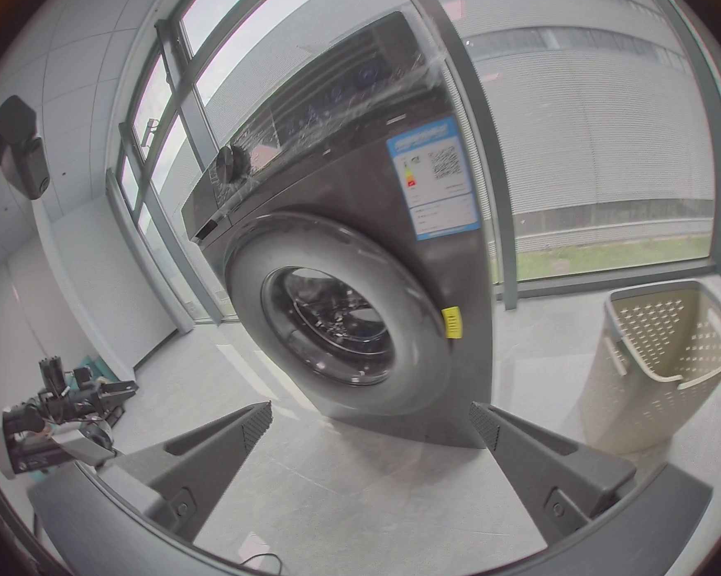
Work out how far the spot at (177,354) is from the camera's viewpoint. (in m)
2.158 meters

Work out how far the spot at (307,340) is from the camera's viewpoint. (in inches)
20.3 inches

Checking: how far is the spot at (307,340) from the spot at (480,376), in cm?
39.0 centimeters

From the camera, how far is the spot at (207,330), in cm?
246.0 centimeters

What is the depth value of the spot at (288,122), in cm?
20.8 centimeters

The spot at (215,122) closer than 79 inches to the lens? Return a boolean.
true

